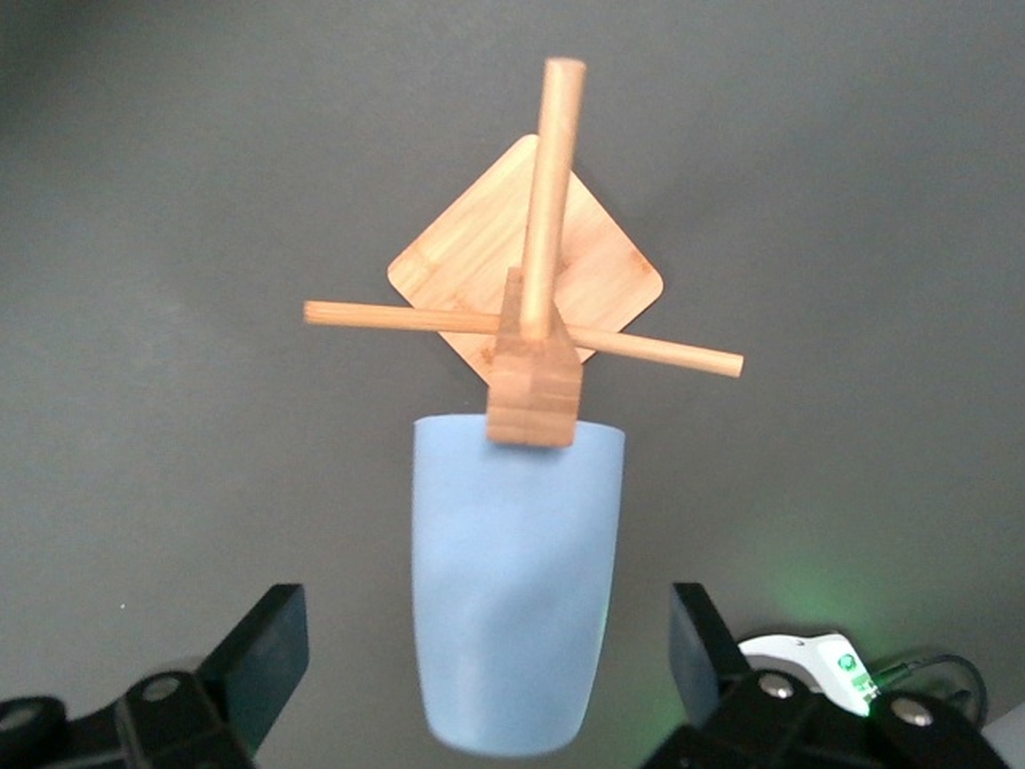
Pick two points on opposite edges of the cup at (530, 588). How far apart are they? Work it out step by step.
Physical size ≈ 6.7 cm
Edges: (413, 581), (610, 593)
Apparent size = √((610 - 413)² + (593 - 581)²) = 197 px
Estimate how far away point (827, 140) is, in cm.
48.0
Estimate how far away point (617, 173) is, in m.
0.484
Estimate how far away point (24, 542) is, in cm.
55.2
